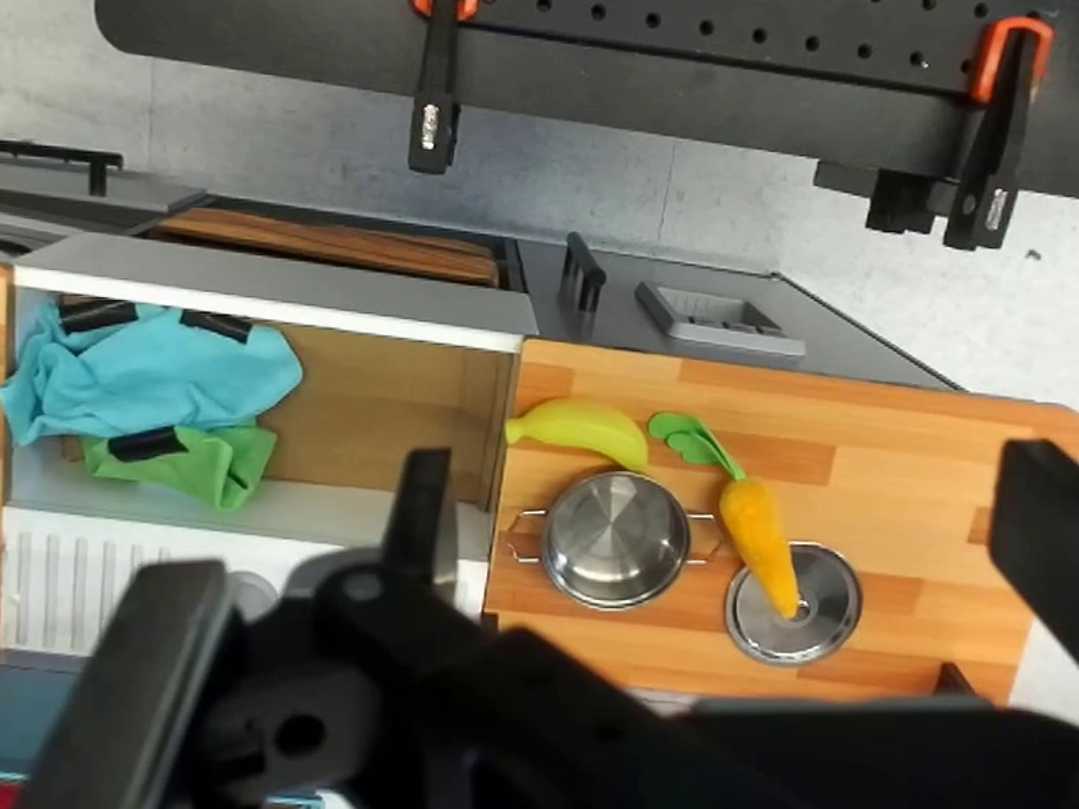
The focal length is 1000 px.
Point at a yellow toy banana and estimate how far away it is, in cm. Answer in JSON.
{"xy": [580, 429], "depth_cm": 65.7}
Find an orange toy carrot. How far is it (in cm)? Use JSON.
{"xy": [756, 536], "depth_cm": 67.7}
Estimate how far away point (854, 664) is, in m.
0.74
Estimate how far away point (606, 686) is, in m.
0.09
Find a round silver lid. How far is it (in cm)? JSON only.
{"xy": [831, 615], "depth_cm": 72.6}
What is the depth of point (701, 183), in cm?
123.8
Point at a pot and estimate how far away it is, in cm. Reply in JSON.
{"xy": [618, 536], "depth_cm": 69.3}
